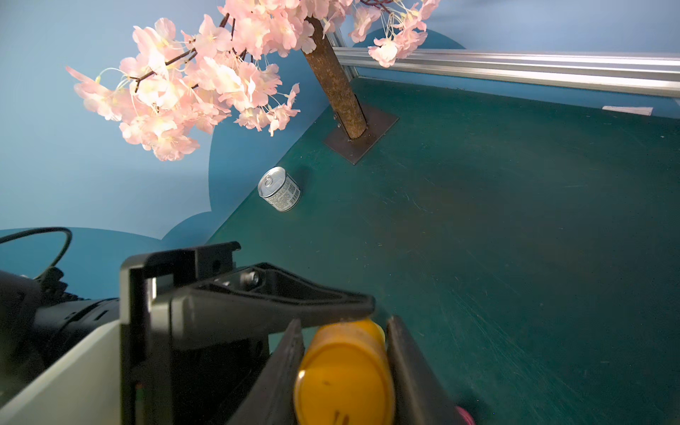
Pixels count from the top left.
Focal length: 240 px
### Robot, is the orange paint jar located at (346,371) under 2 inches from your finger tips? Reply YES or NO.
YES

